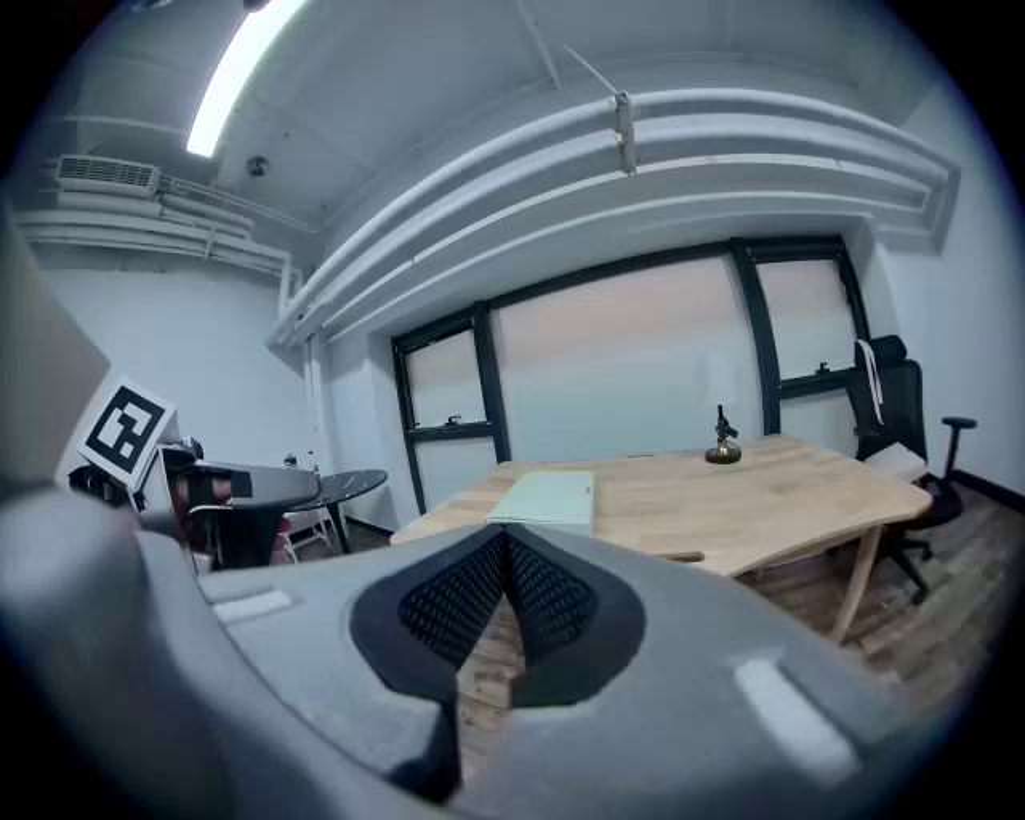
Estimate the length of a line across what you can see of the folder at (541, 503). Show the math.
Physical span ~ 23.8 cm
Edges: (498, 503), (593, 503)
Apparent span = 593 - 498 = 95 px
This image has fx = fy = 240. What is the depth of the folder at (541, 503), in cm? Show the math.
Distance from the camera = focal length * physical span / apparent span = 240 * 23.8 / 95 = 60.1 cm
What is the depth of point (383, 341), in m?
1.848
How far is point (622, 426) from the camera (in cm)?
131.4
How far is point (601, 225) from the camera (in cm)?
97.0
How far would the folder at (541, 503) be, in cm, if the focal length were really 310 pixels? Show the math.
Distance from the camera = focal length * physical span / apparent span = 310 * 23.8 / 95 = 77.7 cm
